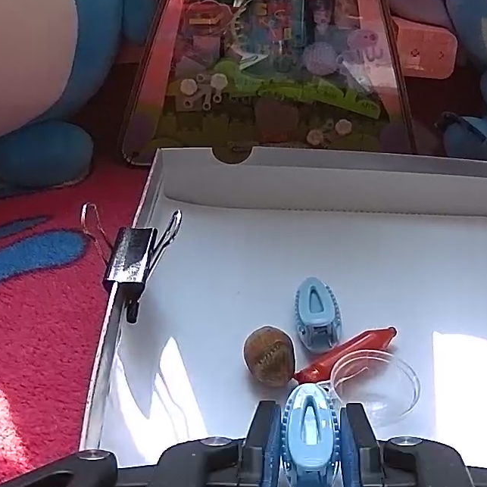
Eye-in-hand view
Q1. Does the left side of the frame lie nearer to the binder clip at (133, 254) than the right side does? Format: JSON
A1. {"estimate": "yes"}

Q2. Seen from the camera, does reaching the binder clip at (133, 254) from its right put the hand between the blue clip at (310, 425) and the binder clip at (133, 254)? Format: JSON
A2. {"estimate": "yes"}

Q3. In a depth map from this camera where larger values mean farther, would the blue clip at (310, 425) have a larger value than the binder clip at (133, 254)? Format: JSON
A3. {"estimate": "no"}

